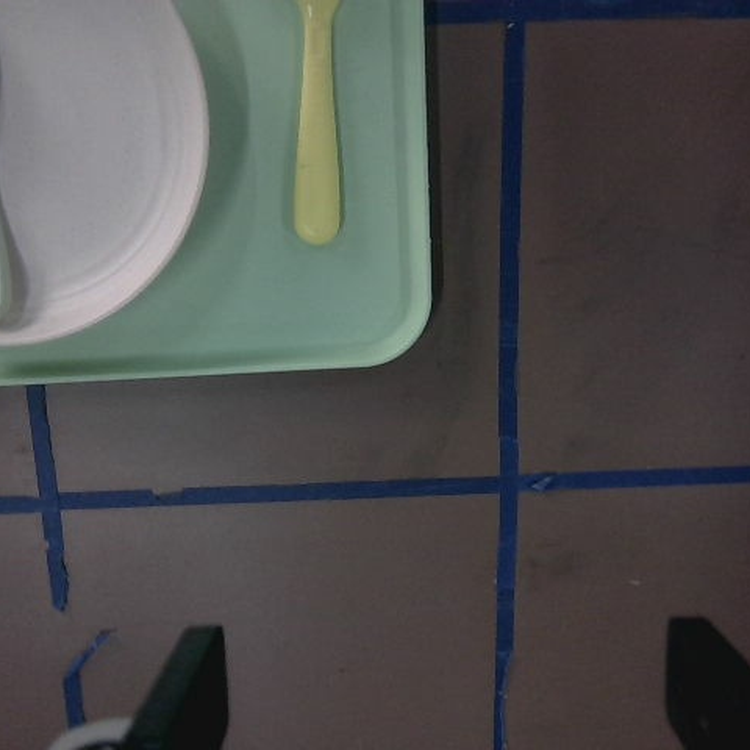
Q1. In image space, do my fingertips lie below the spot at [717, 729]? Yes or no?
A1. No.

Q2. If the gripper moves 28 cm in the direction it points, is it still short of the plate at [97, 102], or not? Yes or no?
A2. no

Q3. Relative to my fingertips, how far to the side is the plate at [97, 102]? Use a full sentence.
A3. The arm's lateral step to align the jaws with the plate at [97, 102] is 14.8 cm left.

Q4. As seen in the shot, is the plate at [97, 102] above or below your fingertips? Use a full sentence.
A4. The plate at [97, 102] appears above the fingertips in the shot.

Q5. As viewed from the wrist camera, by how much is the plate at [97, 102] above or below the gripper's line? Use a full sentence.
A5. On the wrist cam picture, the plate at [97, 102] is away from where the fingers aim, vertically, by 16.6 cm up.

